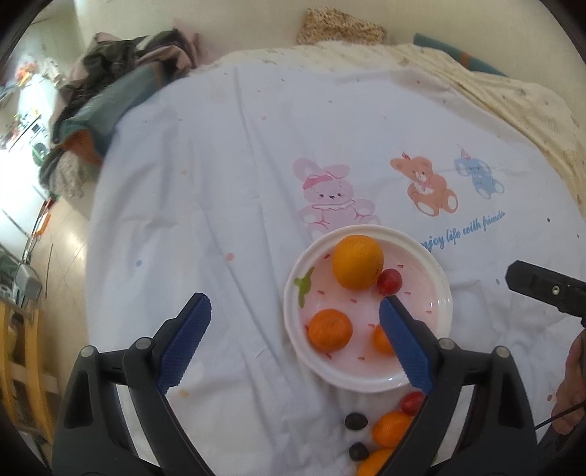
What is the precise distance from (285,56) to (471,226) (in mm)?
835

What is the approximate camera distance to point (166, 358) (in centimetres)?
6.2

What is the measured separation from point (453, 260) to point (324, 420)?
26.0cm

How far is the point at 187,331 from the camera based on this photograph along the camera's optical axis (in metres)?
0.082

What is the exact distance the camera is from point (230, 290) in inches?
9.63

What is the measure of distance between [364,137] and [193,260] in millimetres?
366

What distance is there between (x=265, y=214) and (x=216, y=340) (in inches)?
6.85

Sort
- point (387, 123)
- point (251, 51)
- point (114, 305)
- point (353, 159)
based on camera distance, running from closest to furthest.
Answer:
point (114, 305), point (353, 159), point (387, 123), point (251, 51)

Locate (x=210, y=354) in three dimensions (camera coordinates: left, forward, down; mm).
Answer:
(87, 198, 124)

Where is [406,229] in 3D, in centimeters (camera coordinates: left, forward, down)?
(-15.8, 28.9, -0.8)

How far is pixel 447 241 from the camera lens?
10.76 inches

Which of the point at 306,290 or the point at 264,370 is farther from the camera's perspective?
the point at 306,290

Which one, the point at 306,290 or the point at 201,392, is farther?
the point at 306,290

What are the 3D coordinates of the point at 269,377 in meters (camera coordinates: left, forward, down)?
(0.025, 0.193, 0.144)

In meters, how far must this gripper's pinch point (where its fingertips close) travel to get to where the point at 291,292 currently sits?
0.111

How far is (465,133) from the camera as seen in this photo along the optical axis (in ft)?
1.371

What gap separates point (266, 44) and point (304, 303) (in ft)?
4.899

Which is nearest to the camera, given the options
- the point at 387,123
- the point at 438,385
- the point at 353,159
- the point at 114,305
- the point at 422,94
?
the point at 438,385

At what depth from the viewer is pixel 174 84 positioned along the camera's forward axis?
0.465 meters

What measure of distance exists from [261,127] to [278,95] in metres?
0.154

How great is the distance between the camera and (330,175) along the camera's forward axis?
1.133 ft

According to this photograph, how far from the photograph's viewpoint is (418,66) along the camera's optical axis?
64.8 cm

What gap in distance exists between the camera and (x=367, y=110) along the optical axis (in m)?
0.452

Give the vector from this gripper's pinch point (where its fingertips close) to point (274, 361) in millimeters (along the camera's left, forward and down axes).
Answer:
(20, 74, 95)

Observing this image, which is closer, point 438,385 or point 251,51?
point 438,385

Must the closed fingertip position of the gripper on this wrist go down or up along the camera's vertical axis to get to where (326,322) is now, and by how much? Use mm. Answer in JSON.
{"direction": "down", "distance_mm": 51}

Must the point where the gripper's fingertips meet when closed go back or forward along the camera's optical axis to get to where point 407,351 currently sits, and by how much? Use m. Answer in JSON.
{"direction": "back", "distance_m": 0.056}
